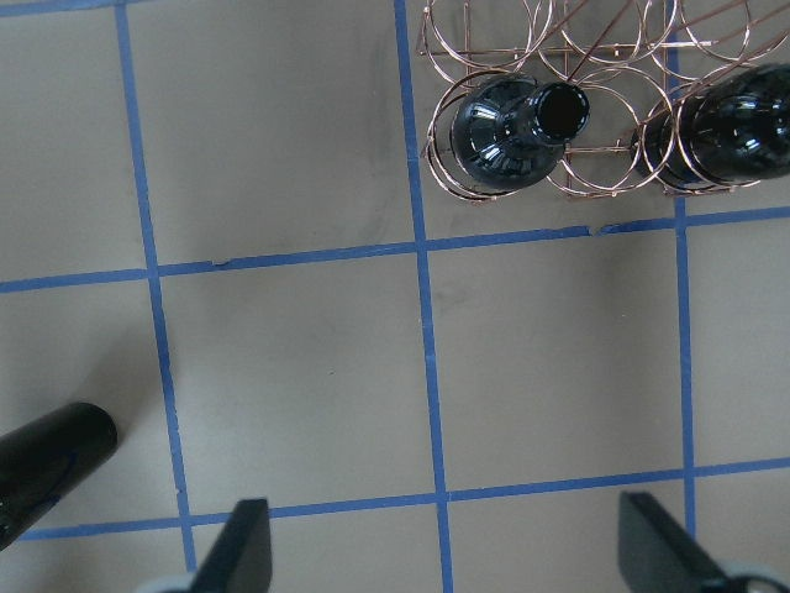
the bottle at x=514, y=124 depth value (cm) ... 30.6
the bottle at x=514, y=124 in-plane end effector correction (cm; count right and down as positive) ... [+5.0, -13.3]
